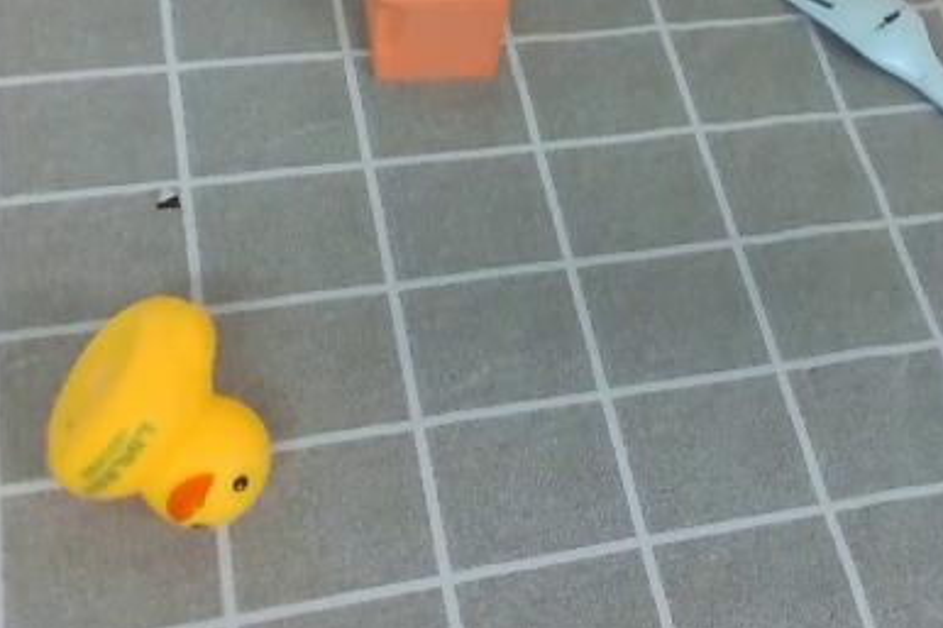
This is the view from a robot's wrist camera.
1. Do you know how wide the yellow duck located at 140,421 is (cm)? A rough figure will do. Number only.
5
